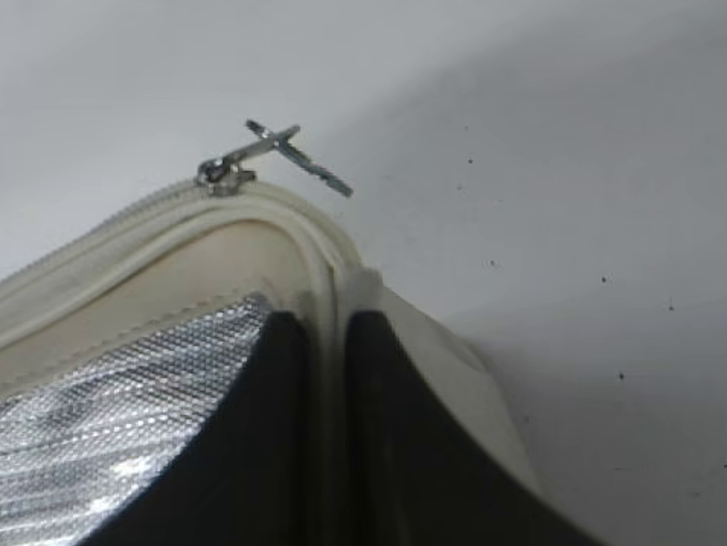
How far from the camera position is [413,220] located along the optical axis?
10.07 inches

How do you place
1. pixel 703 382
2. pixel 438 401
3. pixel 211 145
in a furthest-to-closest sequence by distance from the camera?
pixel 211 145, pixel 703 382, pixel 438 401

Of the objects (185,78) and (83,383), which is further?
(185,78)

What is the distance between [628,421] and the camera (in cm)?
21.5

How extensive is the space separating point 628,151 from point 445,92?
67mm

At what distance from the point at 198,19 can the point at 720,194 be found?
22.6 centimetres

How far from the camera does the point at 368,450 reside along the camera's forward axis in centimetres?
8.4

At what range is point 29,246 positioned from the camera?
1.106 ft

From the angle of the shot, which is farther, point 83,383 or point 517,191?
point 517,191

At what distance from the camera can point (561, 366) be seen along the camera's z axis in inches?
8.87

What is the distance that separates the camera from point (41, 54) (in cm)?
36.9

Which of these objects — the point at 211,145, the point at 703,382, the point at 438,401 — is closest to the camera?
the point at 438,401

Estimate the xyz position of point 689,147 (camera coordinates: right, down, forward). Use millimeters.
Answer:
(98, -38, 227)

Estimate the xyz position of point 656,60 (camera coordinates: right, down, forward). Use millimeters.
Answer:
(93, -68, 238)

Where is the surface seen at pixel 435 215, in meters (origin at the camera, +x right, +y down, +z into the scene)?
(0.024, -0.019, 0.253)

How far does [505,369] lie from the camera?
0.23 metres

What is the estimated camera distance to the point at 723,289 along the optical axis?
0.21m

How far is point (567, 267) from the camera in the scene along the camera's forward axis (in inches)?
9.13

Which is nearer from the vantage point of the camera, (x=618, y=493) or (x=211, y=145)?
(x=618, y=493)

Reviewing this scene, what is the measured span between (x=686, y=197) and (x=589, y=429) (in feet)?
0.24

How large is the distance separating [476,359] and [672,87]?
0.341ft

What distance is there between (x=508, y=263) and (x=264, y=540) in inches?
7.22

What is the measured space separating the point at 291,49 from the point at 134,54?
8.9cm
